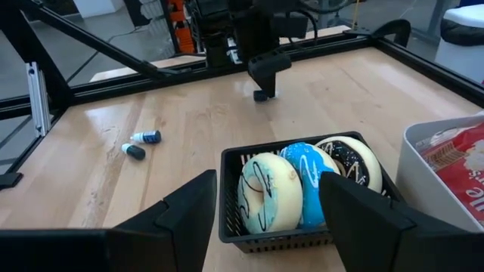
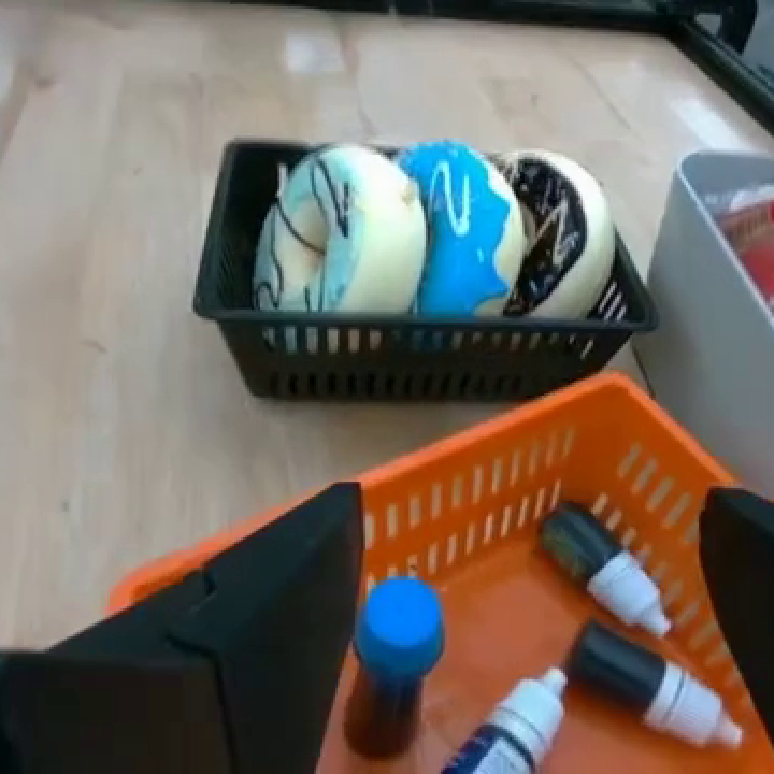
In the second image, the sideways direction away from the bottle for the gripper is left.
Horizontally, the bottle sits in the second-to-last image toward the left.
